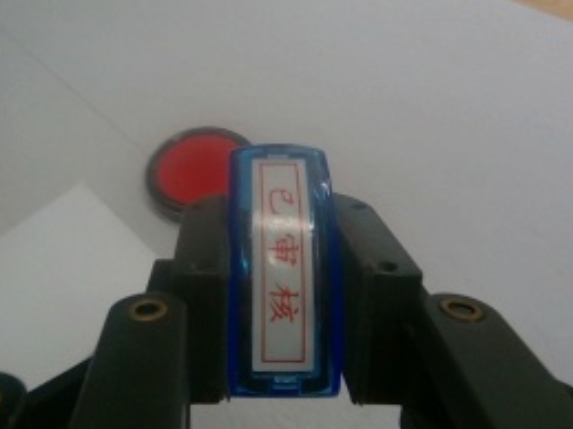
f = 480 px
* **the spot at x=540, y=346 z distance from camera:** 23.4 centimeters
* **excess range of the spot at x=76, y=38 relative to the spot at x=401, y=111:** 5.8 centimeters
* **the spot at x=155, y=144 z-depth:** 31.2 centimeters
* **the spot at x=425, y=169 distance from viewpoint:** 29.7 centimeters
